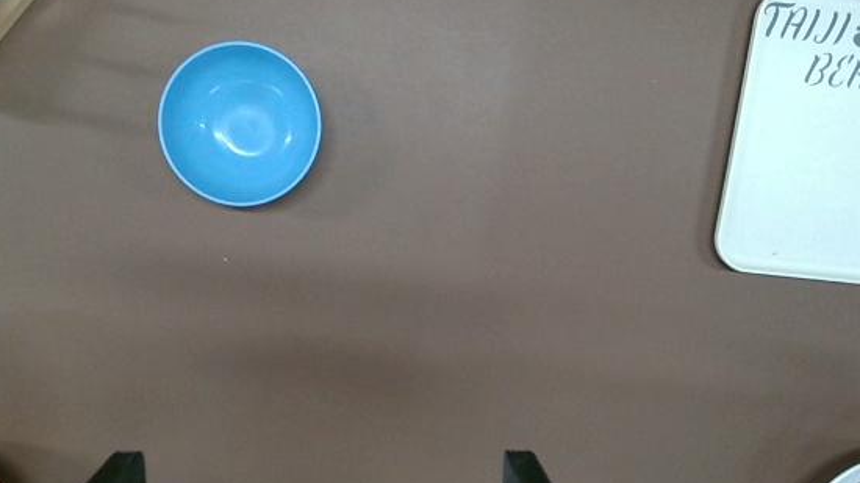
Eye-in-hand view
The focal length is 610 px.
Input: hey, in this photo is the blue bowl located at column 240, row 114 on the left or right side of the white plate located at column 788, row 221?
Output: left
Input: Would the blue bowl located at column 240, row 114 be narrow enough to fit between fingers spread 20 centimeters apart? (Y/N)
Output: Y
Input: The blue bowl located at column 240, row 114 is the goal: which vertical direction on screen gets the white plate located at column 788, row 221 there?
Output: up
